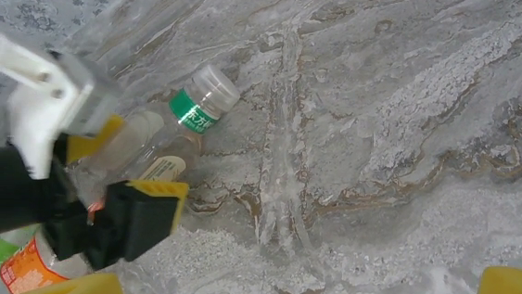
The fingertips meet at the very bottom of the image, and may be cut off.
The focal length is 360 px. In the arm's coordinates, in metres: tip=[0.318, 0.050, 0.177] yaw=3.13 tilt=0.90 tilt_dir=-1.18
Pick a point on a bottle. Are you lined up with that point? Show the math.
Bottle: pixel (157, 145)
Where the gripper would land if lowered straight down: (414, 285)
Error right in the image: about -0.232 m
Error up in the image: about 0.136 m
Image right, in the arm's axes = (cos(yaw), sin(yaw)) = (cos(3.13), sin(3.13)) = (-1.000, 0.012)
Image up, in the arm's axes = (-sin(yaw), cos(yaw)) = (-0.012, -1.000)
Move = error right * image right + error up * image up = -0.232 * (-1.000, 0.012) + 0.136 * (-0.012, -1.000) = (0.230, -0.139) m
New position = tip + move = (0.318, 0.050) + (0.230, -0.139) = (0.548, -0.089) m
Length of the move = sqrt(0.230^2 + (-0.139)^2) = 0.269 m
Lined up (within 0.02 m)? 0.269 >= 0.02, so no
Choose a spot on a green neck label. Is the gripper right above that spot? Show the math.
Green neck label: pixel (189, 113)
Where the gripper would land if lowered straight down: (414, 285)
Error right in the image: about -0.152 m
Error up in the image: about 0.134 m
Image right, in the arm's axes = (cos(yaw), sin(yaw)) = (cos(3.13), sin(3.13)) = (-1.000, 0.012)
Image up, in the arm's axes = (-sin(yaw), cos(yaw)) = (-0.012, -1.000)
Move = error right * image right + error up * image up = -0.152 * (-1.000, 0.012) + 0.134 * (-0.012, -1.000) = (0.150, -0.136) m
New position = tip + move = (0.318, 0.050) + (0.150, -0.136) = (0.468, -0.086) m
Length of the move = sqrt(0.150^2 + (-0.136)^2) = 0.202 m
Lined up (within 0.02 m)? 0.202 >= 0.02, so no
